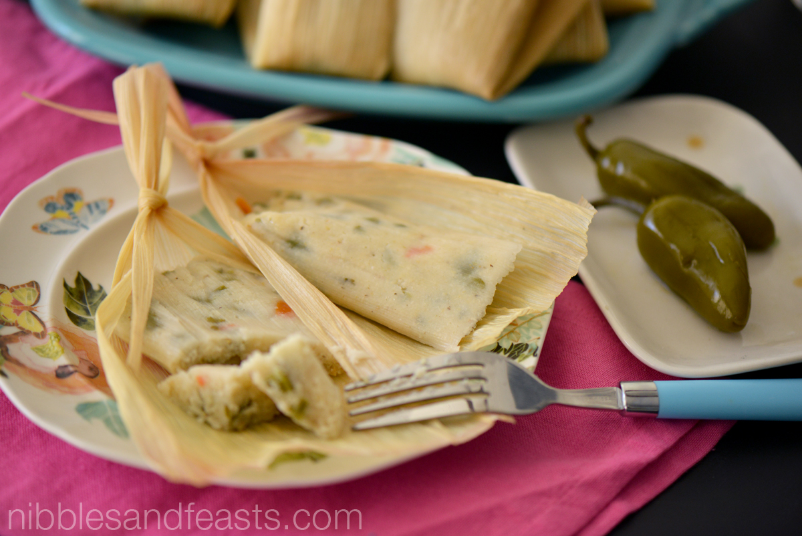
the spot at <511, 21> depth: 29.9 centimeters
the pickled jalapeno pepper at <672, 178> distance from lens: 27.9 centimeters
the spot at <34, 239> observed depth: 23.2 centimeters
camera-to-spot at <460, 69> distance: 30.3 centimeters
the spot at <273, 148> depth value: 28.1 centimeters
